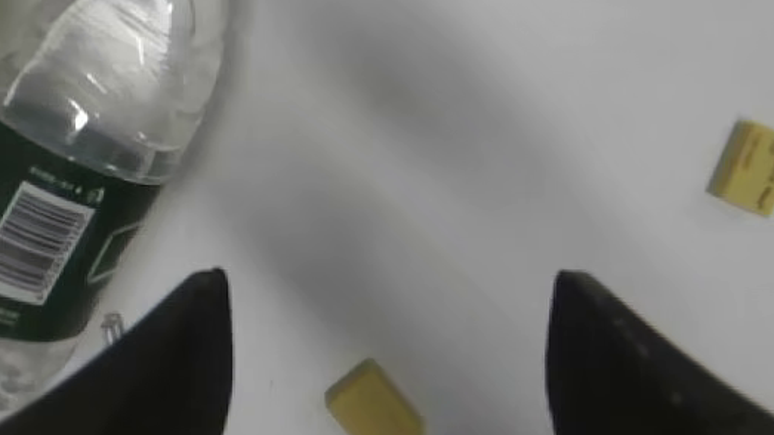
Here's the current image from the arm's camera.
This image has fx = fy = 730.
Question: Would shifting the eraser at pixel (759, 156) to the right be the way to align it with the stationary gripper?
Answer: no

Question: For a robot that picked up the bottle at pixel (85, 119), which way would it carry it to reach the eraser, left or right in the frame?
Answer: right

Question: Does a forward move of 300 millimetres leave the gripper's fingertips short of the eraser?
Answer: no

